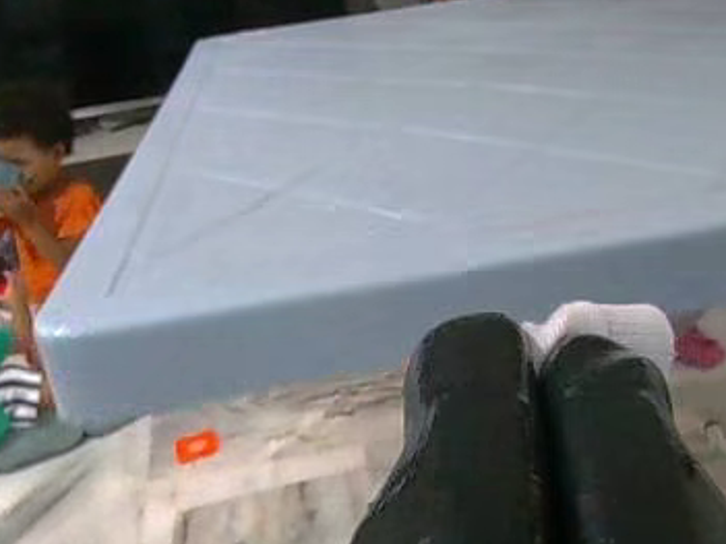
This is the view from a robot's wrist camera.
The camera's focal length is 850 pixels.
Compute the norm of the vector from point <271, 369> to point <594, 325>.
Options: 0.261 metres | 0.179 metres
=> 0.261 metres
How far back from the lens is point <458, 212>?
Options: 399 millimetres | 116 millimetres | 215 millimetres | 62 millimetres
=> 399 millimetres
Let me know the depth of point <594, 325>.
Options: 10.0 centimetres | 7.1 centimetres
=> 10.0 centimetres
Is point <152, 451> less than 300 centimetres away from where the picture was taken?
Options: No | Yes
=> Yes
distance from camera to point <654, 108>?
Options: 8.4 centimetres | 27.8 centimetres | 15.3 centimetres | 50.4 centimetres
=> 50.4 centimetres
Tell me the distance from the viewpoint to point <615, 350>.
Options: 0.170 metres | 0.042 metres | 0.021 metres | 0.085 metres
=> 0.085 metres
